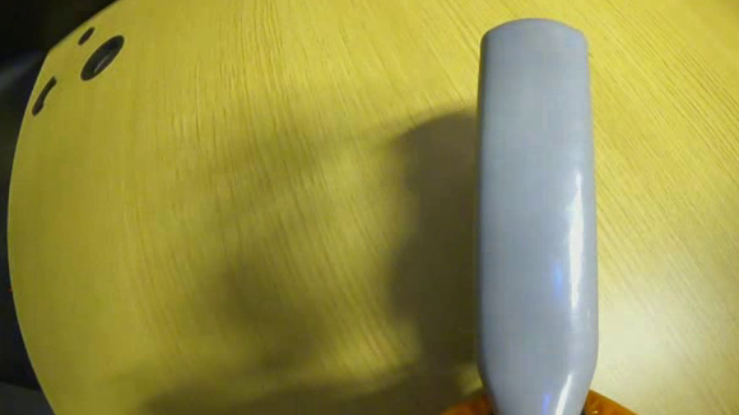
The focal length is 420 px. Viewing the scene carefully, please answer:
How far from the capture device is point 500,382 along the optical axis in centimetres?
8.8

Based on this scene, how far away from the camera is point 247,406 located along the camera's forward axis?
0.490ft

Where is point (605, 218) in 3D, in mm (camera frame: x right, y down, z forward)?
(92, 5, 140)

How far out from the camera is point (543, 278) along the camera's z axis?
8.8cm

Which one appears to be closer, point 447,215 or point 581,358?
point 581,358

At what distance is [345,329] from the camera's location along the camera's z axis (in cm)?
15.0

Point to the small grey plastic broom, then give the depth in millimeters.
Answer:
(535, 225), 91 millimeters

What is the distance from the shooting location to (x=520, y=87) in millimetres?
99

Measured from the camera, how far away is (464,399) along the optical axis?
133 mm

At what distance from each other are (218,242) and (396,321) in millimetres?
86

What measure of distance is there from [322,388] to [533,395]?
0.089 metres

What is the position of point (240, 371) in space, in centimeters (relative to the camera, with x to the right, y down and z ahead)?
(-6.1, 7.3, 15.4)

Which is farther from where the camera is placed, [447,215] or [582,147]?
[447,215]

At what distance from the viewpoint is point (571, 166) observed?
0.297 feet

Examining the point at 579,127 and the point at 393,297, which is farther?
the point at 393,297

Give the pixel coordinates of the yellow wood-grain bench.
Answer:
[264, 125]

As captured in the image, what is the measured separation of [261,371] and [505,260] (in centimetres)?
11.6

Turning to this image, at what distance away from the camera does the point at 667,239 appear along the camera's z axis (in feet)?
0.431

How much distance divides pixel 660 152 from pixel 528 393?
136 millimetres
